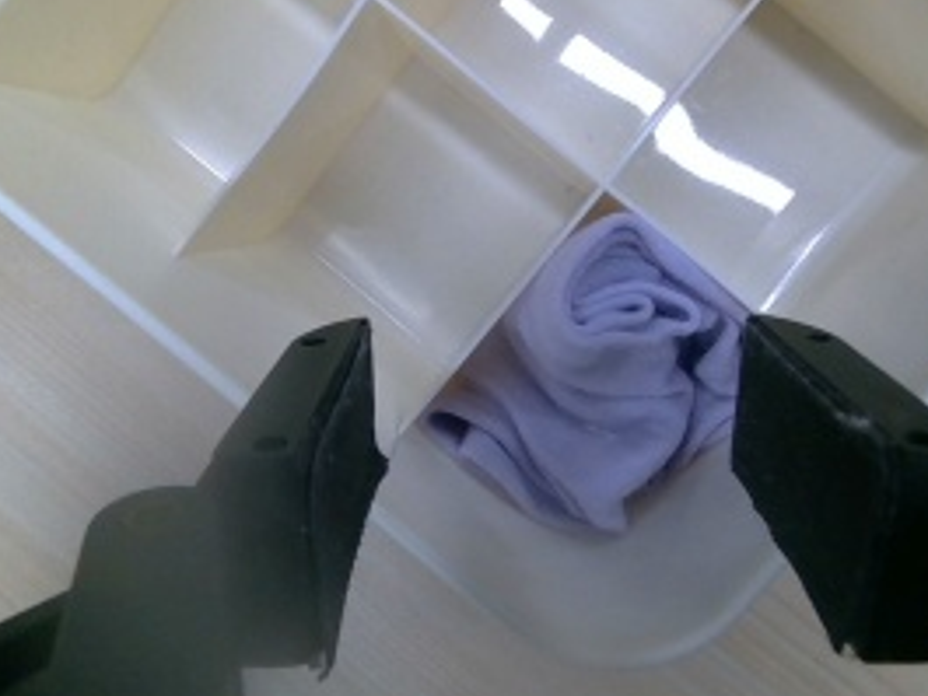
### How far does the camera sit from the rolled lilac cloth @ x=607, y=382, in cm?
About 15.7 centimetres.

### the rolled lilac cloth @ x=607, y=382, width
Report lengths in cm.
About 6.2 centimetres.

